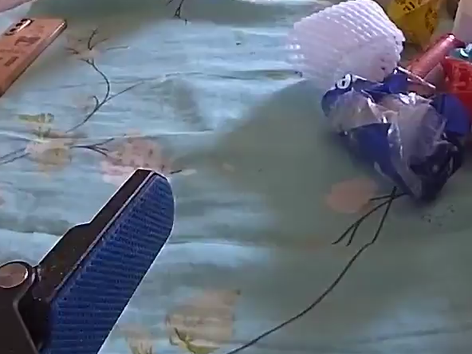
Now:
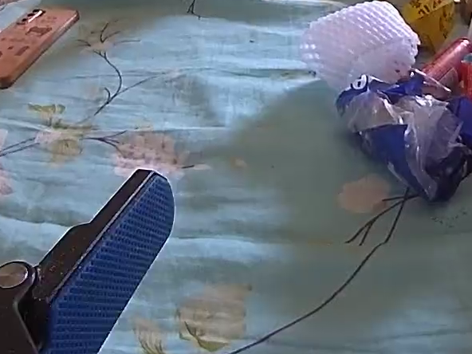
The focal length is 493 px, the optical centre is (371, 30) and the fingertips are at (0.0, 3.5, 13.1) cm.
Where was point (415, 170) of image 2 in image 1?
[400, 169]
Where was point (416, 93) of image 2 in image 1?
[400, 91]
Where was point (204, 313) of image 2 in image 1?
[194, 318]
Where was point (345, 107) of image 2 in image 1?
[330, 107]
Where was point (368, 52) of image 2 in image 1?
[354, 50]
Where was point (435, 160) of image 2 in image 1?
[420, 158]
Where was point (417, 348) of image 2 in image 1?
[406, 349]
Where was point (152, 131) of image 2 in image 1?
[140, 137]
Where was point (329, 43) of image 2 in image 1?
[314, 43]
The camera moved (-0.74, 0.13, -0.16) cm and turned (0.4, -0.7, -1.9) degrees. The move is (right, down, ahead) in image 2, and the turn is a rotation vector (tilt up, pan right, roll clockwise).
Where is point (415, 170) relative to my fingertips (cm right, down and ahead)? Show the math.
Same point in image 1: (400, 169)
Lens distortion: small
With the camera's turn undone = (400, 169) rotated by (-0.4, 0.7, 1.9) degrees = (401, 174)
Shift in x = 401 - 415 = -14 px
Pixels from centre = 401 - 371 = 30 px
Depth = (focal length · move right - pixels from centre · move ahead) / shift = (493 · (-0.74) - 30 · (-0.16)) / (-14) = (-364.82 - (-4.8)) / (-14) = -360.02 / (-14) = 25.7 cm
Right of the camera ≈ 2.3 cm
Down from the camera ≈ 7.5 cm
From the fingertips = (right, down, depth) - fingertips = (2.3, 7.5, 25.7) - (0.0, 3.5, 13.1) = (2.3, 4.0, 12.6) cm
Between the fingers? no
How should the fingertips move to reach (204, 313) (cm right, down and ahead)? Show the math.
Same point in image 1: (194, 318)
Lens distortion: too large to triangulate
Depth by eye ≈ 18.9 cm
Right of the camera ≈ -7.6 cm
Down from the camera ≈ 12.9 cm
From the fingertips = (right, down, depth) - fingertips = (-7.6, 12.9, 18.9) - (0.0, 3.5, 13.1) = (-7.6, 9.4, 5.8) cm
Between the fingers? no
